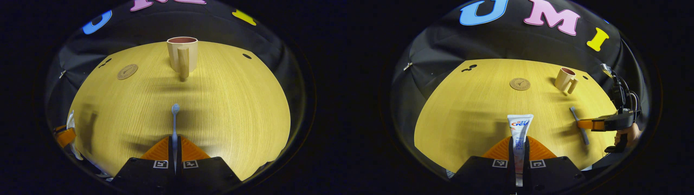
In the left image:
Between the point at x=130, y=145 and the point at x=131, y=89, the one that comes first in depth is the point at x=130, y=145.
The point at x=153, y=119 lies at a distance from the cup at x=182, y=54 of about 15 centimetres.
Measured from the camera, the cup at x=182, y=54 is 14 centimetres away.
Checking the point at x=109, y=104 against the point at x=153, y=119, the farther from the camera turns out to be the point at x=109, y=104.
Between the point at x=186, y=54 and the point at x=148, y=110, the one that lies farther from the camera is the point at x=148, y=110.
Looking through the camera, the point at x=120, y=84 is about 24 centimetres away.
The Euclidean distance from the point at x=148, y=110 to the point at x=120, y=84 measures 16 centimetres.
